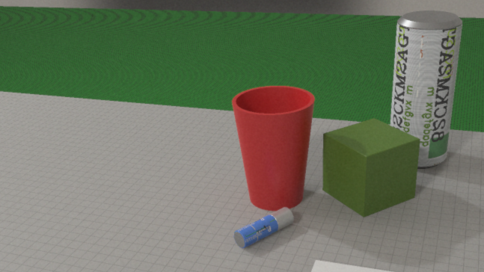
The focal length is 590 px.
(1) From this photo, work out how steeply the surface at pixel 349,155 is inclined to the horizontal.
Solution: about 90 degrees
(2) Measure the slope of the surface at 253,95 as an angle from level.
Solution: about 83 degrees
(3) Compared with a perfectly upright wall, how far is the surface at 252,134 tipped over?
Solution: about 6 degrees
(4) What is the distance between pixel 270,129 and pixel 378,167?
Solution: about 9 cm
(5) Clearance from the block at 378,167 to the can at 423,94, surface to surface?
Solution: about 3 cm
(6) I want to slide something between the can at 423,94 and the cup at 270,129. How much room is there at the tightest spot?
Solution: about 9 cm
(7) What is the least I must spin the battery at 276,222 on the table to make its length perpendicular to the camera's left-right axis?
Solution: about 52 degrees
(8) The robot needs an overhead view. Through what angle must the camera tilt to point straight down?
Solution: about 66 degrees
